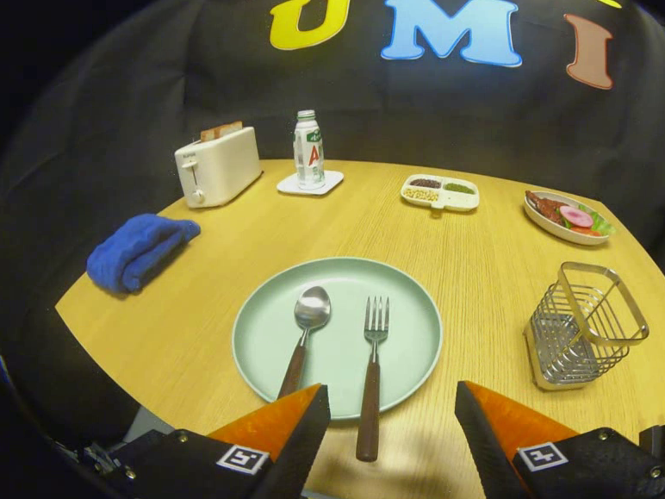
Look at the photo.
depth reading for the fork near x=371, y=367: 22 centimeters
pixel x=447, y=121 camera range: 62 centimeters
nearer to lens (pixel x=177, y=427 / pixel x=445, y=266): Pixel x=177, y=427
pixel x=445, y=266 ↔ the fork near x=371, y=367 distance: 20 centimeters
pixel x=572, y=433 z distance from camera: 5 centimeters
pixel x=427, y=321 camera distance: 26 centimeters
